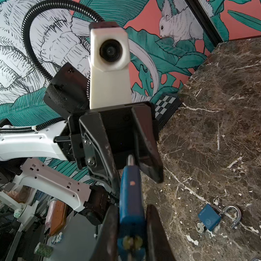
(1) For the fingers to point straight at the blue padlock at 131,196, how much horizontal and vertical travel is needed? Measure in millimetres. Format: JSON Positive means left and up.
Solution: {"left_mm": -2, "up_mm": 20}
